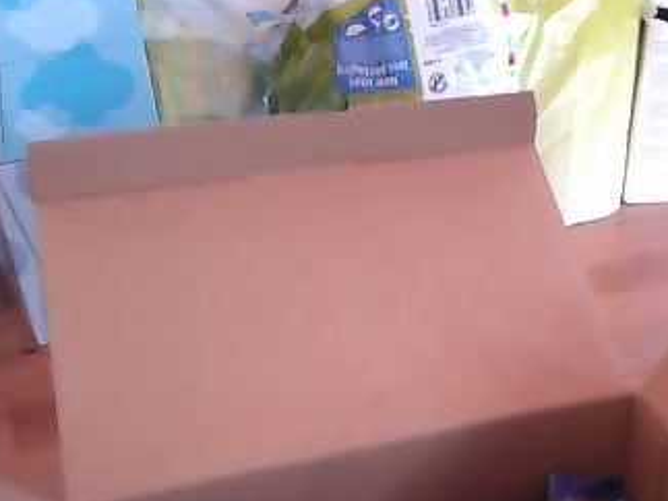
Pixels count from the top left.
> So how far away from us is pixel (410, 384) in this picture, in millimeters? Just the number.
373
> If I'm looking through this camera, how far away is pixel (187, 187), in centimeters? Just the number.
42.6
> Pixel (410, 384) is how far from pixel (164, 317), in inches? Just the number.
4.1
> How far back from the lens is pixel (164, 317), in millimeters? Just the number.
391
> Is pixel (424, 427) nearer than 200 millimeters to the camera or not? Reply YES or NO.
NO
